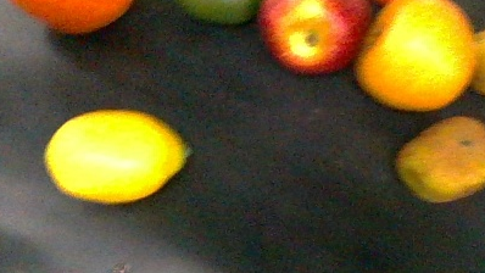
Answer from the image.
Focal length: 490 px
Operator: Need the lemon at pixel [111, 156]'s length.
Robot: About 0.086 m.
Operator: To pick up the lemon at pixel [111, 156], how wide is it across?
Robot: About 0.061 m.
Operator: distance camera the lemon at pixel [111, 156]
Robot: About 0.295 m.
